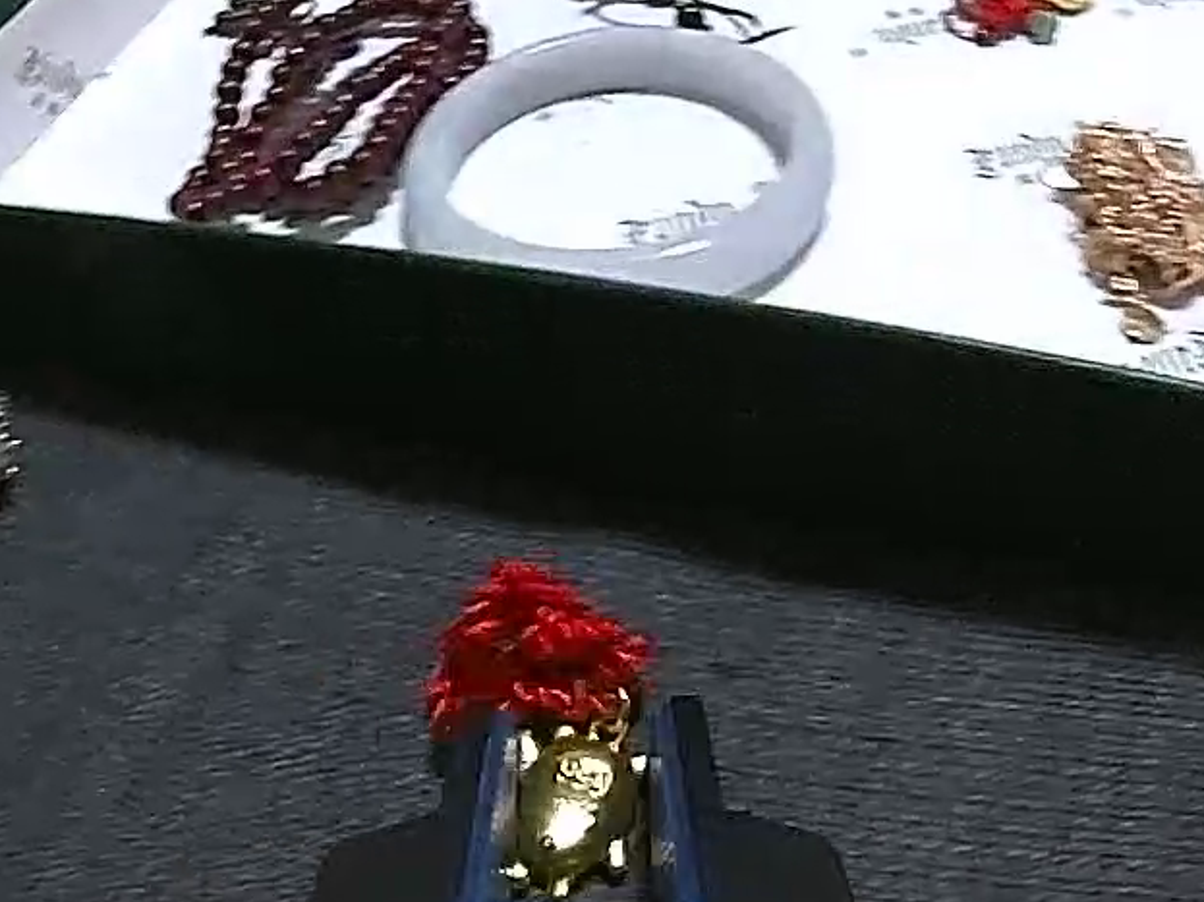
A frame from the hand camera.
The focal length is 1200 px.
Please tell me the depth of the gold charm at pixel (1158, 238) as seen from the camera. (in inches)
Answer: 6.4 in
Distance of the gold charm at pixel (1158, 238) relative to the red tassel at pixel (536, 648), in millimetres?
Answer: 111 mm
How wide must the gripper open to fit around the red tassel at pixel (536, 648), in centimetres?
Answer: 2.3 cm
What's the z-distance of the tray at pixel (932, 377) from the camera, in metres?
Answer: 0.119 m
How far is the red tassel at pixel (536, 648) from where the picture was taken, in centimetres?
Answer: 13.3 cm
